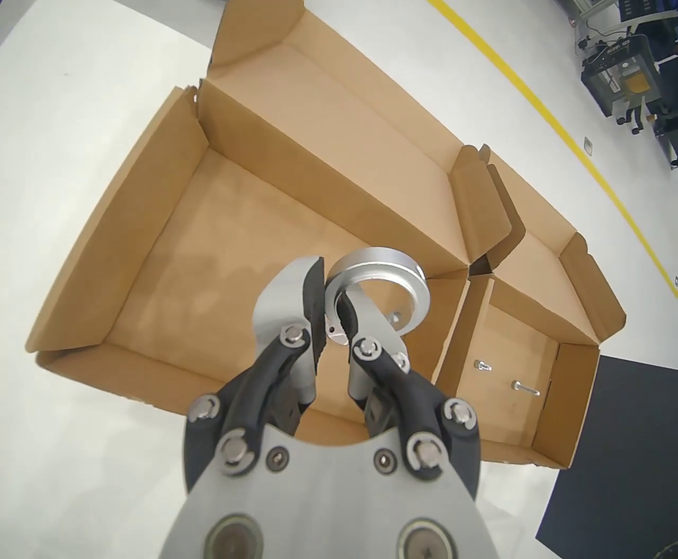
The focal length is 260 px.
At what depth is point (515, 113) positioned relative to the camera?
1.459 m

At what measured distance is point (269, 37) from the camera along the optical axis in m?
0.255

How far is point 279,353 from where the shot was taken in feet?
0.280

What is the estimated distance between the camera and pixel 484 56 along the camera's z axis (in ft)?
4.444

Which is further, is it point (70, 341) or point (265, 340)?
point (70, 341)

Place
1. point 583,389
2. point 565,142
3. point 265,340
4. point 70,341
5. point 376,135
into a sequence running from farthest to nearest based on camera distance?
1. point 565,142
2. point 583,389
3. point 376,135
4. point 70,341
5. point 265,340

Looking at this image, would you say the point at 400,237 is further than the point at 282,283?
Yes

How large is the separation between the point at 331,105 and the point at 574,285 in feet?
1.795

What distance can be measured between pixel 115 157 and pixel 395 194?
10.38 inches

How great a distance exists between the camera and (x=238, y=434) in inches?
2.44

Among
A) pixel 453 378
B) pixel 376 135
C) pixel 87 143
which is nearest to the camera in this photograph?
pixel 87 143

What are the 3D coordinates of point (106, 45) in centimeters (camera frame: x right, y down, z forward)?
(-20.9, -22.1, 20.6)

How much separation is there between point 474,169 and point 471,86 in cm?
143.0

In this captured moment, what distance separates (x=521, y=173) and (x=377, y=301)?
1767 millimetres

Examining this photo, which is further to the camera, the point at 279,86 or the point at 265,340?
the point at 279,86

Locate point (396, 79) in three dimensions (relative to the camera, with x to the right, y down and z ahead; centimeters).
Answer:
(30.4, -94.2, 112.7)

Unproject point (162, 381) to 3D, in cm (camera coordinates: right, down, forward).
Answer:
(-13.8, 8.1, 20.2)

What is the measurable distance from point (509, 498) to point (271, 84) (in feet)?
2.380

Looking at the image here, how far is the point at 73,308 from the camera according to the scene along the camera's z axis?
15.9 centimetres

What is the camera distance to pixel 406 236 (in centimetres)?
27.0

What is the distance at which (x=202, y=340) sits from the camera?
238 mm

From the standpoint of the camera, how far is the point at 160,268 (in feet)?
0.737

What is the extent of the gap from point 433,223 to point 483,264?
0.322 ft
